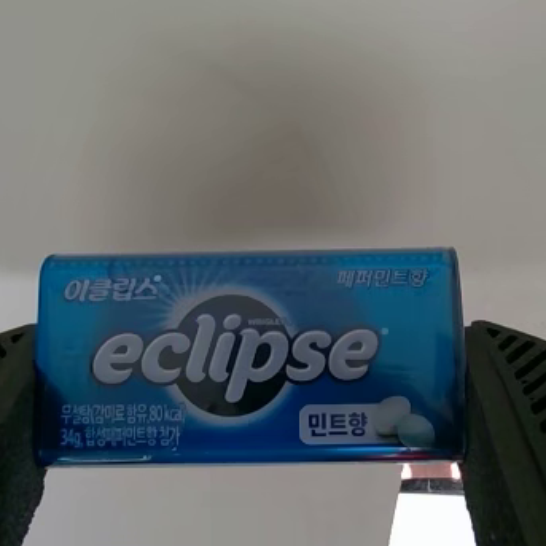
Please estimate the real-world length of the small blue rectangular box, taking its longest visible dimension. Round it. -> 7 cm.
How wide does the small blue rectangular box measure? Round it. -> 4 cm.
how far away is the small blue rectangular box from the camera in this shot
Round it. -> 10 cm.
